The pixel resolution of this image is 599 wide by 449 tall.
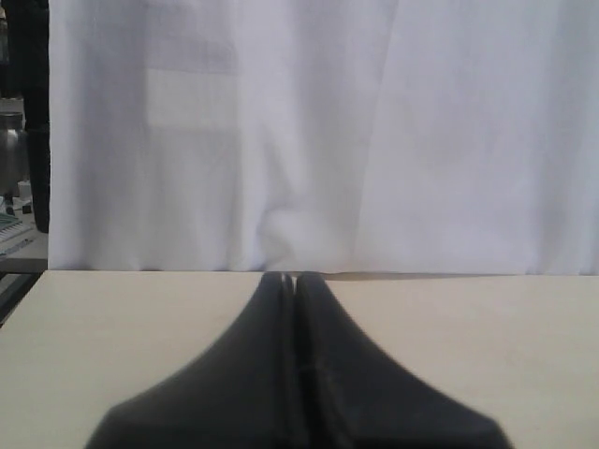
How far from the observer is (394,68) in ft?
1.983

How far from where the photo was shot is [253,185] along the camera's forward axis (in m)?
0.622

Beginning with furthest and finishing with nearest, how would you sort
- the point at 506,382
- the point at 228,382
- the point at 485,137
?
the point at 485,137
the point at 506,382
the point at 228,382

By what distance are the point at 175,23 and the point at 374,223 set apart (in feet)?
1.214

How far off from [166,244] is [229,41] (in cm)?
28.2

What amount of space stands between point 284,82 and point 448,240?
0.336 metres

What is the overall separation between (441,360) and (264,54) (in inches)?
16.39

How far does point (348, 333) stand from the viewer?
0.084 meters

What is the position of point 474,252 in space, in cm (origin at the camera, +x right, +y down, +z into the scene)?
(26.7, 7.4, 70.3)

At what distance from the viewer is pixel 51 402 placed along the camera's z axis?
0.412 metres

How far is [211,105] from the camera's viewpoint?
586 mm

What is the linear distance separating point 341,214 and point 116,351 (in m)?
0.331

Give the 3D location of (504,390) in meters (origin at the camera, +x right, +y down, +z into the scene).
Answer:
(0.210, 0.190, 0.474)

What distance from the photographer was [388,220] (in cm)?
66.5

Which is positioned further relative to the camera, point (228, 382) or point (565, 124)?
point (565, 124)

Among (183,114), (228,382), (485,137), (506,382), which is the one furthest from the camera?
(485,137)

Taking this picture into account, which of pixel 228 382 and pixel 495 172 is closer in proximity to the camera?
pixel 228 382

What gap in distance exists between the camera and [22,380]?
434 mm

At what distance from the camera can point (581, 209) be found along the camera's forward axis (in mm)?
715

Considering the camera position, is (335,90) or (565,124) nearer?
(335,90)

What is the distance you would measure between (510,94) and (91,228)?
23.50 inches

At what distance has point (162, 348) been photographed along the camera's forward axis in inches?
19.38

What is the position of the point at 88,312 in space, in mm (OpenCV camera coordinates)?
(-244, 127, 540)
